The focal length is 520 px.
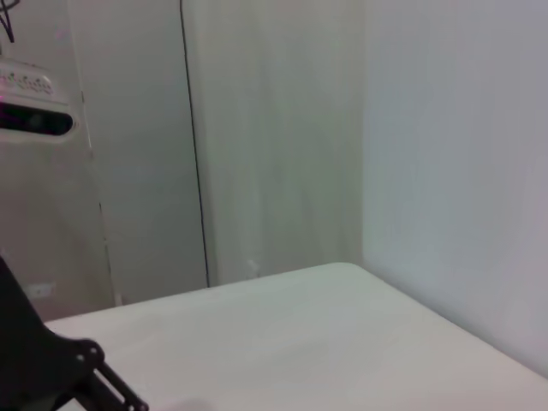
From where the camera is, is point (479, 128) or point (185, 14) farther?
point (185, 14)

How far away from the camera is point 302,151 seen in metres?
1.181

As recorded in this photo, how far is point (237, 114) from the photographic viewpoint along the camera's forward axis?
151.0cm

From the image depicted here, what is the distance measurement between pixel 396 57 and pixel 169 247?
1.565 metres

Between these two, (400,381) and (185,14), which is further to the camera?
(185,14)

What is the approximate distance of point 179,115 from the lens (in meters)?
1.921

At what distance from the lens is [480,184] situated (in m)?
0.553

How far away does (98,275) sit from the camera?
6.551 ft

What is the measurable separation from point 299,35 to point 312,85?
113 mm

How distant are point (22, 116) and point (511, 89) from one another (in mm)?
425

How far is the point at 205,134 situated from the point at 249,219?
0.426 meters

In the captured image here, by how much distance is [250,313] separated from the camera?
63.6 cm

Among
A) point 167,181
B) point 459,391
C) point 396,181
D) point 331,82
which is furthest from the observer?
point 167,181

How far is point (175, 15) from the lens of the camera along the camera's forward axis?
5.955 ft

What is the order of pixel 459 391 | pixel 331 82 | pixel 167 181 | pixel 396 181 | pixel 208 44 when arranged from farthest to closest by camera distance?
pixel 167 181, pixel 208 44, pixel 331 82, pixel 396 181, pixel 459 391

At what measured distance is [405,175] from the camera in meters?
0.667

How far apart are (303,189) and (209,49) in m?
0.680

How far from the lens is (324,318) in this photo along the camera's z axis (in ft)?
2.033

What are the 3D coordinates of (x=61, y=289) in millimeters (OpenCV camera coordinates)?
(-820, 312, 1964)

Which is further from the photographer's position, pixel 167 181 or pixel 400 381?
pixel 167 181

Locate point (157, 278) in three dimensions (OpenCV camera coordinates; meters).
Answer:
(-0.490, 0.287, 2.077)

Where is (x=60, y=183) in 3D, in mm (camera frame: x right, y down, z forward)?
(-776, -82, 1851)

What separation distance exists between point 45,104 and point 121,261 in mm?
1761
